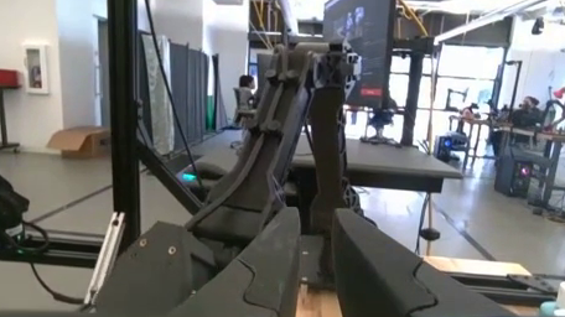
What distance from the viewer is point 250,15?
584.5 centimetres

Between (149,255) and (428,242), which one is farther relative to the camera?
(428,242)

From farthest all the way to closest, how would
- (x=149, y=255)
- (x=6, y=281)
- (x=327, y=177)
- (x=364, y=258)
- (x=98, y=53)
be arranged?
(x=98, y=53) → (x=6, y=281) → (x=327, y=177) → (x=149, y=255) → (x=364, y=258)

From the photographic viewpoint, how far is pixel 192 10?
5762 millimetres

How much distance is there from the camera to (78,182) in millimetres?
4311

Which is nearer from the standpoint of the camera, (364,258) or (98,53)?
(364,258)

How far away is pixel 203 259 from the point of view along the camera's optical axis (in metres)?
0.309

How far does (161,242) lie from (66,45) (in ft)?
19.146

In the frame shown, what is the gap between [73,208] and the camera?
11.553 ft

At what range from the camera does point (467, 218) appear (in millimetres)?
3941

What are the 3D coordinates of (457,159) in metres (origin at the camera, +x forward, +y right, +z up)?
(5.484, 2.406, -0.013)

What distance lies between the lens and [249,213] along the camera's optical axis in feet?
1.140

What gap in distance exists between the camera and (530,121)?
4.734 m

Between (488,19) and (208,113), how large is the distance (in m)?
3.987

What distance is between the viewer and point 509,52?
200.51 inches

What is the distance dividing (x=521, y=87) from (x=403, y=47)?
457.1 centimetres

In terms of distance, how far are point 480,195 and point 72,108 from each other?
17.705 feet

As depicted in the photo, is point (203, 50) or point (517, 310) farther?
point (203, 50)

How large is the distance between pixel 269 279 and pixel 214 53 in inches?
240.96

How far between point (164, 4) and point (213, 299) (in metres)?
6.294

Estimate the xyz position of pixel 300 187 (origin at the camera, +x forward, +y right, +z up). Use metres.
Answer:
(1.089, 0.049, -0.080)

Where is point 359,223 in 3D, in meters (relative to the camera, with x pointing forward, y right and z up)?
(0.093, 0.018, -0.015)

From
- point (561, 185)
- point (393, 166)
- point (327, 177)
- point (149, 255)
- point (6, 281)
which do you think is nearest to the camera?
point (149, 255)
